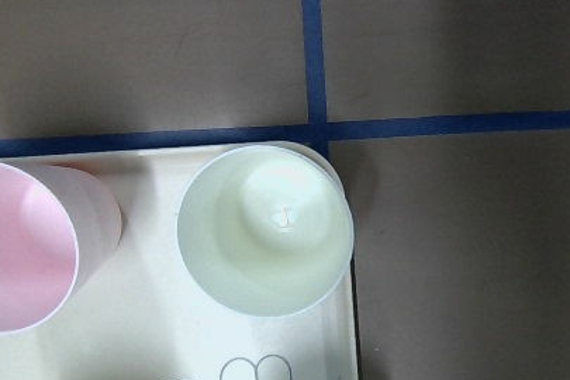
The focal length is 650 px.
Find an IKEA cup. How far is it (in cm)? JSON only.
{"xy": [263, 217], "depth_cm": 36.4}
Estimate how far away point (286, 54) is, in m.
0.35
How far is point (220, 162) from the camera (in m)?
0.31
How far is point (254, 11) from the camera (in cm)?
34.5
